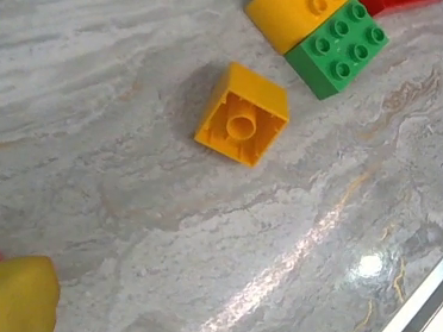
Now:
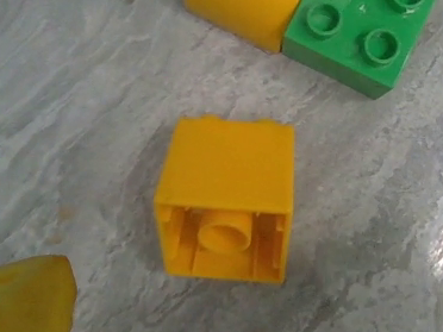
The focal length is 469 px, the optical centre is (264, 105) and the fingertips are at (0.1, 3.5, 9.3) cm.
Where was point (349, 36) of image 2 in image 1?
[328, 59]
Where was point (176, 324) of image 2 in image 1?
[180, 174]
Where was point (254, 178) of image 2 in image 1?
[271, 100]
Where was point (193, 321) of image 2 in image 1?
[190, 176]
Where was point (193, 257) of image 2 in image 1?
[210, 136]
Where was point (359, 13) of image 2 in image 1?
[336, 51]
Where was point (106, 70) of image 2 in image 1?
[189, 20]
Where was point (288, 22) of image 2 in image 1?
[301, 40]
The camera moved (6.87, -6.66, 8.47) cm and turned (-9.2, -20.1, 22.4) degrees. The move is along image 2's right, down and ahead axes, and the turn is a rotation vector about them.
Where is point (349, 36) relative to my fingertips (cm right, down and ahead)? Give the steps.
Same point in image 1: (328, 59)
Lens distortion: small
With the camera's turn undone = (328, 59) rotated by (9.2, 20.1, -22.4) degrees = (470, -87)
Shift in y = -87 - 36 = -123 px
Pixels from centre = -87 - 105 = -192 px
Depth = (focal length * move down - pixels from centre * move ahead) / shift = (469 * (-6.66) - (-192) * 8.47) / (-123) = (-3123.54 - (-1626.24)) / (-123) = -1497.3 / (-123) = 12.2 cm
Right of the camera = (x - centre x) * depth / focal length = (349 - 264) * 12.2 / 469 = 2.2 cm
Down from the camera = (y - centre y) * depth / focal length = (36 - 105) * 12.2 / 469 = -1.8 cm
Offset = (right, down, depth) - fingertips = (2.2, -1.8, 12.2) - (0.1, 3.5, 9.3) = (2.1, -5.3, 2.9) cm
Would closing now pinch that exact spot? no
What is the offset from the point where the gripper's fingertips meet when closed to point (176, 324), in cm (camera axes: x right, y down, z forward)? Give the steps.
Same point in image 1: (180, 174)
Lens distortion: small
With the camera's turn undone = (180, 174) rotated by (9.2, 20.1, -22.4) degrees = (360, 94)
Shift in y = 94 - 324 = -230 px
Pixels from centre = 94 - 105 = -11 px
Depth = (focal length * move down - pixels from centre * move ahead) / shift = (469 * (-6.66) - (-11) * 8.47) / (-230) = (-3123.54 - (-93.17)) / (-230) = -3030.37 / (-230) = 13.2 cm
Right of the camera = (x - centre x) * depth / focal length = (176 - 264) * 13.2 / 469 = -2.5 cm
Down from the camera = (y - centre y) * depth / focal length = (324 - 105) * 13.2 / 469 = 6.2 cm
Offset = (right, down, depth) - fingertips = (-2.5, 6.2, 13.2) - (0.1, 3.5, 9.3) = (-2.6, 2.7, 3.9) cm
Would closing now pinch that exact spot? no
